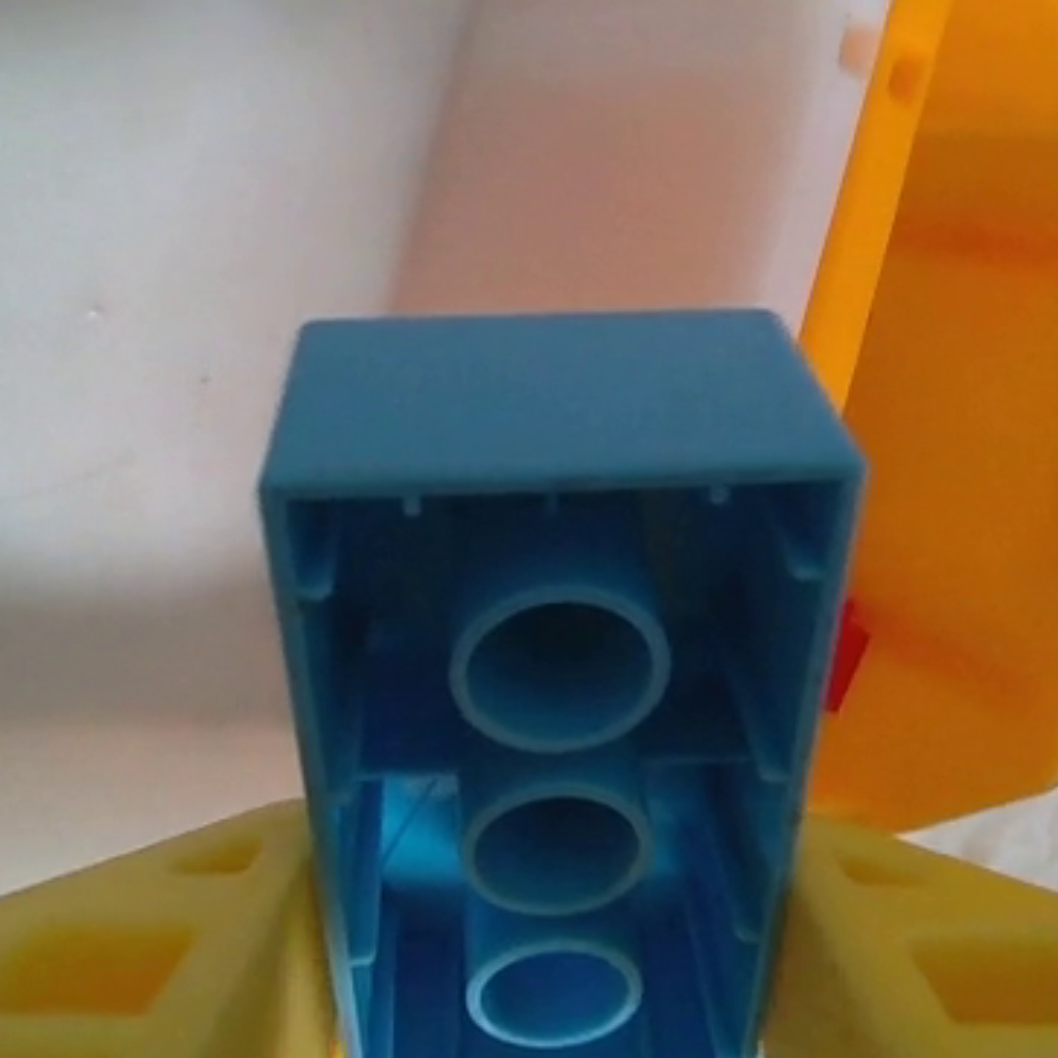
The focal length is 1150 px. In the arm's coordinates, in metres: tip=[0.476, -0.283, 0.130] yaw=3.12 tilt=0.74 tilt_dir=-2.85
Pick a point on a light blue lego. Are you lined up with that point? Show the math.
Light blue lego: pixel (558, 537)
Where the gripper would land, going straight down: (553, 862)
Error right in the picture ≈ -0.011 m
Error up in the picture ≈ 0.034 m
Picture right, in the arm's axes = (cos(yaw), sin(yaw)) = (cos(3.12), sin(3.12)) = (-1.000, 0.022)
Picture up, in the arm's axes = (-sin(yaw), cos(yaw)) = (-0.022, -1.000)
Move = error right × picture right + error up × picture up = -0.011 × (-1.000, 0.022) + 0.034 × (-0.022, -1.000) = (0.010, -0.034) m
Goal = tip + move = (0.476, -0.283) + (0.010, -0.034) = (0.486, -0.317) m
Length of the move = √(0.010² + (-0.034)²) = 0.035 m
Lined up (within 0.02 m)? 0.035 ≥ 0.02, so no
